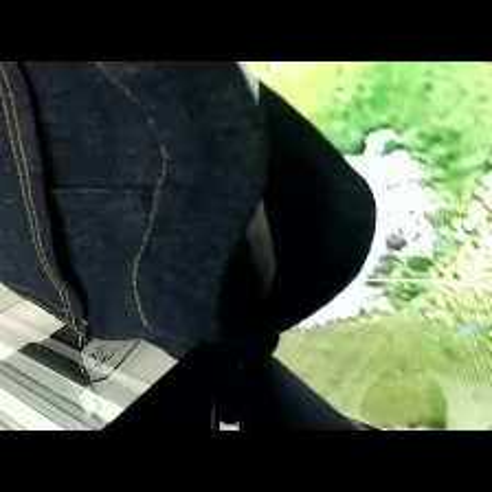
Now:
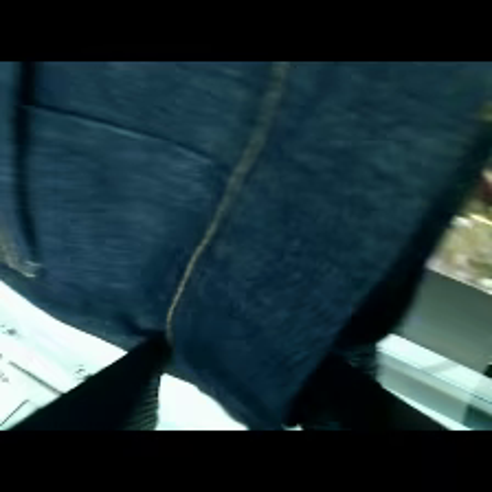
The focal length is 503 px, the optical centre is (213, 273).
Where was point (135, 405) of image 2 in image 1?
on the gripper
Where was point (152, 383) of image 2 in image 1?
on the gripper
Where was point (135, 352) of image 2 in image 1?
on the gripper
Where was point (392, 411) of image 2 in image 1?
on the gripper
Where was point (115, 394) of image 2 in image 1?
on the gripper
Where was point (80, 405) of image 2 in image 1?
on the gripper
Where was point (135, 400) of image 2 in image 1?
on the gripper
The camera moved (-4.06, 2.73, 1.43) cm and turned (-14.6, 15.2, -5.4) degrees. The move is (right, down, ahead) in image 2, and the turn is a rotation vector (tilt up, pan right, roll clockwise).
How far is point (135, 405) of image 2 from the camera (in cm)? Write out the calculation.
Match in image 1: it moves with the camera, so can't triangulate
Depth by eye ≈ 14.8 cm
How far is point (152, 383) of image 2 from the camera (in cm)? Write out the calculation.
Match in image 1: it moves with the camera, so can't triangulate
Depth by eye ≈ 16.6 cm
